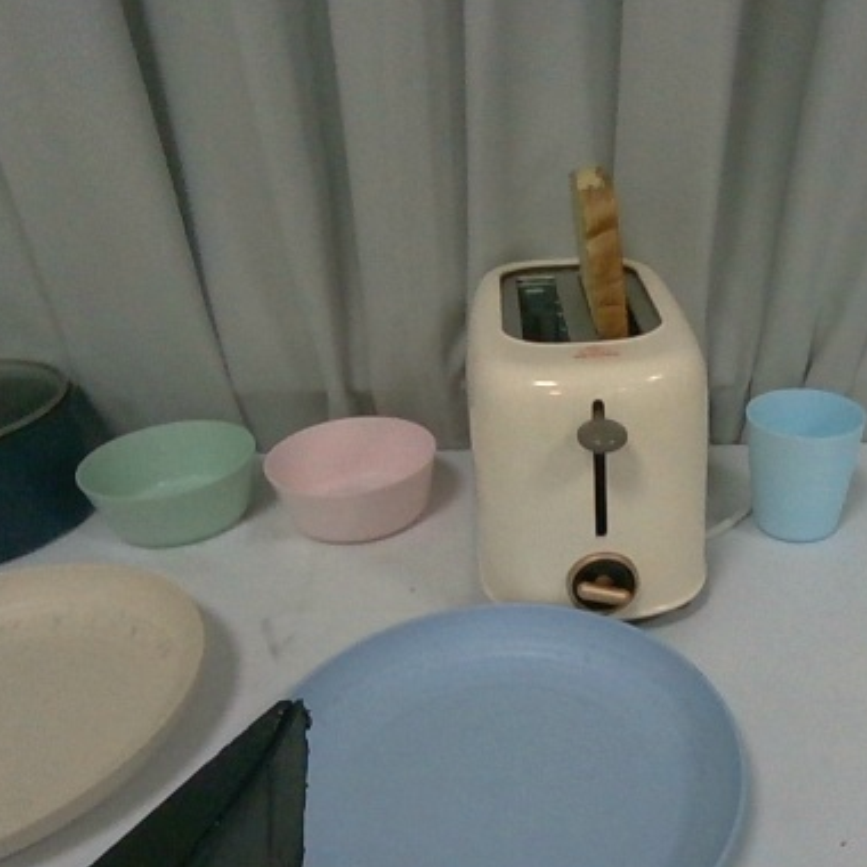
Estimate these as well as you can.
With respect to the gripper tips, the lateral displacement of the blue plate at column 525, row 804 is 1.1 in to the left.
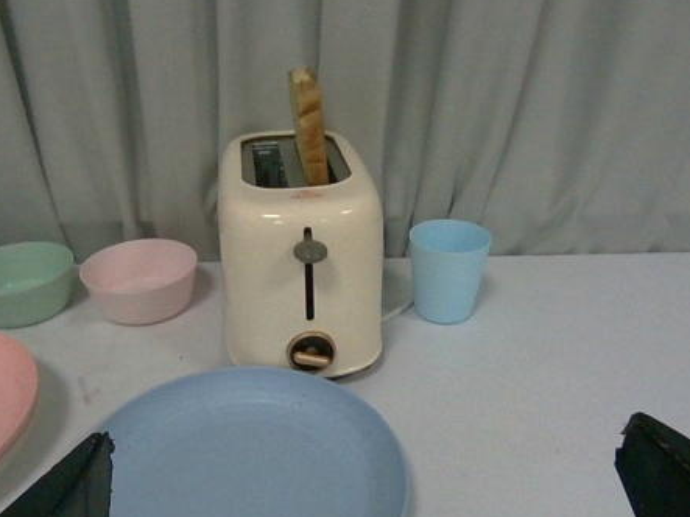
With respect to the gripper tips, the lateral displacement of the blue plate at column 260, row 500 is 1.1 in to the left.
